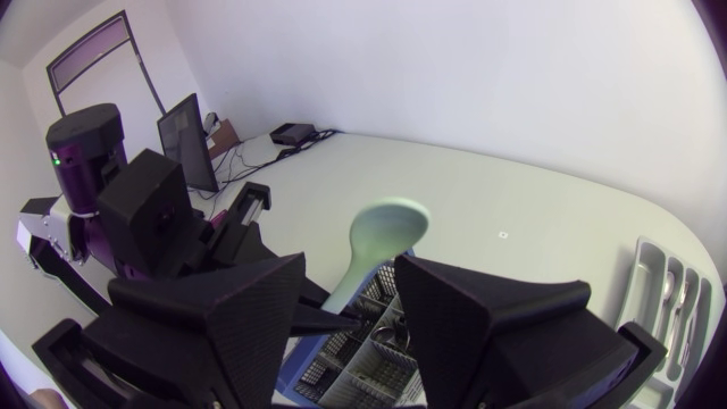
How far into the scene is the basket at column 375, row 364, counting from the camera?
about 306 millimeters
what is distance of the spot at pixel column 191, row 68 to the camera
about 2038 millimeters
Work out how far the spot at pixel column 379, row 105 is from the camera's viewpoint.
about 853 millimeters
Farther one, the spot at pixel column 504, row 181 or the spot at pixel column 474, row 286?
the spot at pixel column 504, row 181
depth from camera for the spot at pixel column 351, row 116
about 992 millimeters
